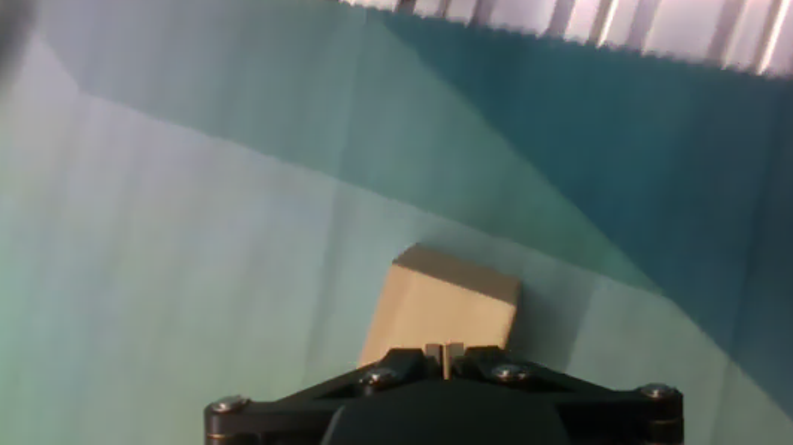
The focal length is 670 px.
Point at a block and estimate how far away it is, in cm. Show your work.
Pixel: (446, 298)
Opposite edges: (379, 301), (504, 343)
Apparent span = √((504 - 379)² + (343 - 301)²) = 132 px
Real span ≈ 5.9 cm
Depth = focal length × real span / apparent span = 670 × 5.9 / 132 = 29.9 cm
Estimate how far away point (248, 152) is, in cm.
36.9
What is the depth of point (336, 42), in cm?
36.1
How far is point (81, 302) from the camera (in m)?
0.384
